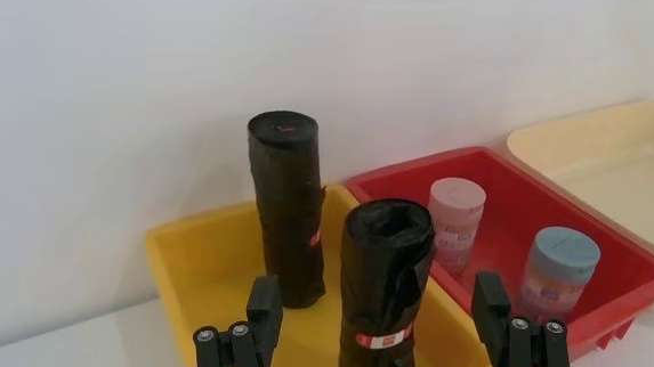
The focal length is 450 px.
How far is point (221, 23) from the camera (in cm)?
30.0
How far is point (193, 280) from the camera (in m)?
0.406
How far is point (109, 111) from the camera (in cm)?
29.1
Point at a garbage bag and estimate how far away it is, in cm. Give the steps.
Location: (385, 288)
Edge pixels: (342, 291), (424, 292)
Size in pixels = sqrt((424 - 342)^2 + (292 - 291)^2) = 82 px
True size: about 4.5 cm
Distance = focal length * true size / size in pixels = 450 * 4.5 / 82 = 24.7 cm
